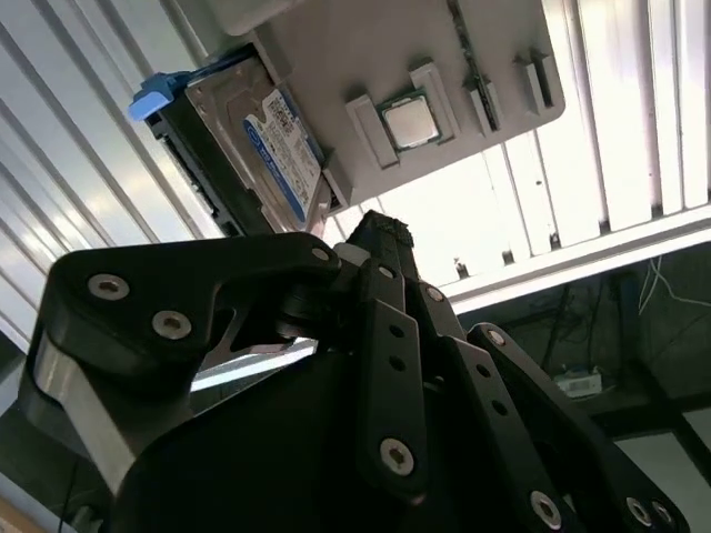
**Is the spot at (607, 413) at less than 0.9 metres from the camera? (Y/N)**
N

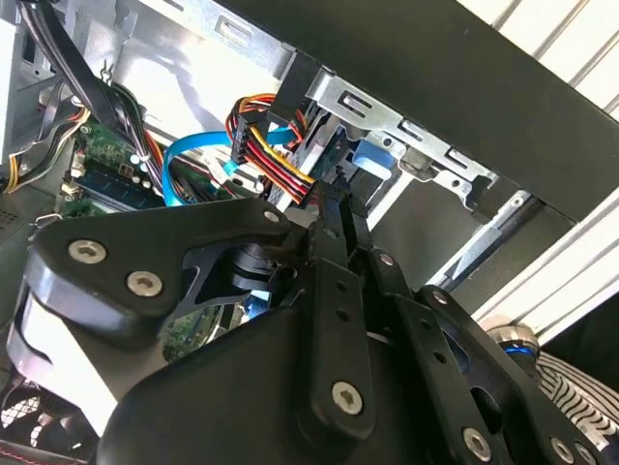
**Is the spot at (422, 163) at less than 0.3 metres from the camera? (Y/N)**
Y

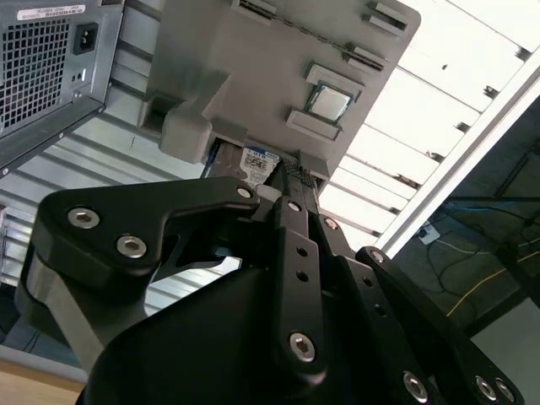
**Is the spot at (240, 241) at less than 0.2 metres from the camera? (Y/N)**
Y

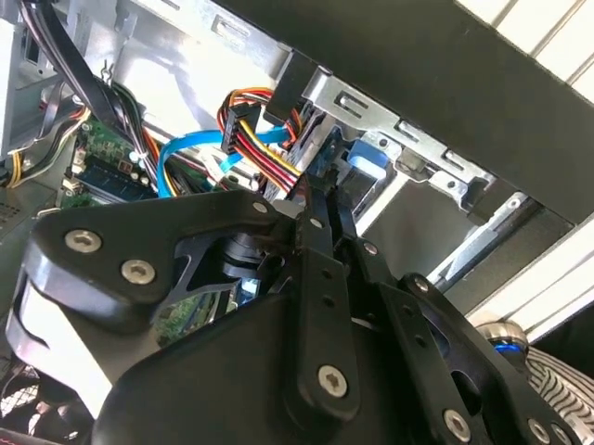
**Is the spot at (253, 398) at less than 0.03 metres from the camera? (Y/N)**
N

